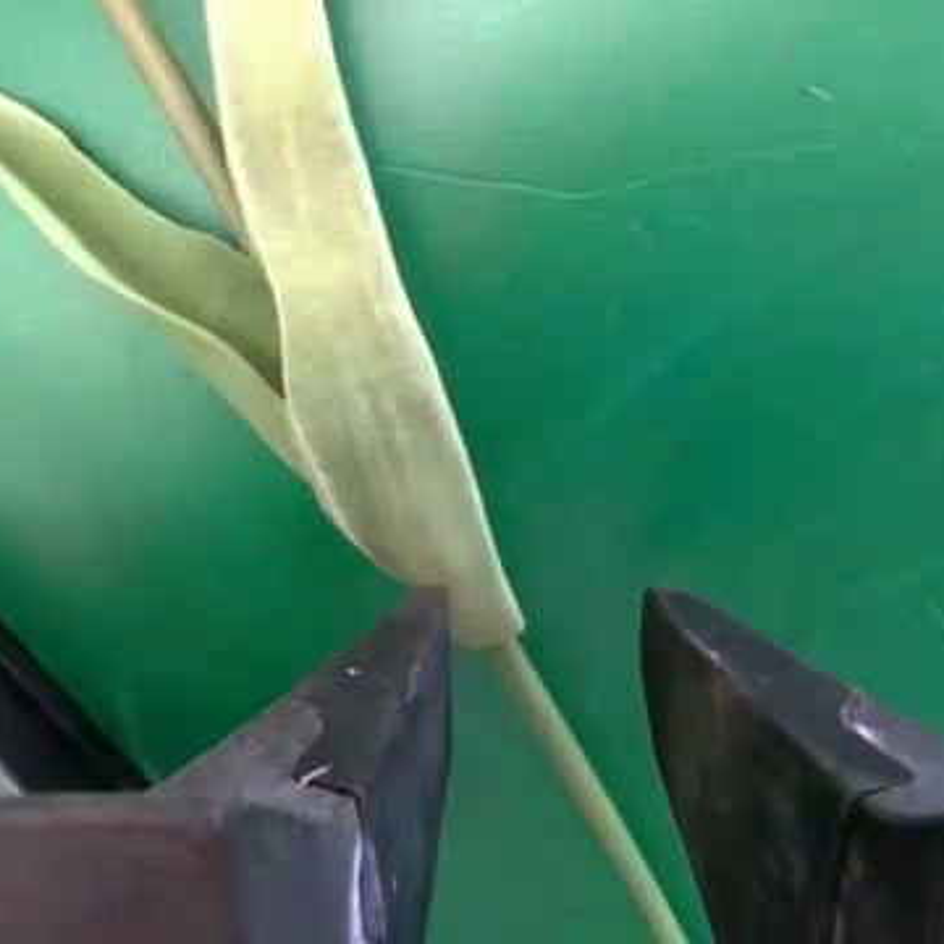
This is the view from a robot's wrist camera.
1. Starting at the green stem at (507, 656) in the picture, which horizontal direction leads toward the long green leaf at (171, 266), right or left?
left
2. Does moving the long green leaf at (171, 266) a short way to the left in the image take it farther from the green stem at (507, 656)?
yes
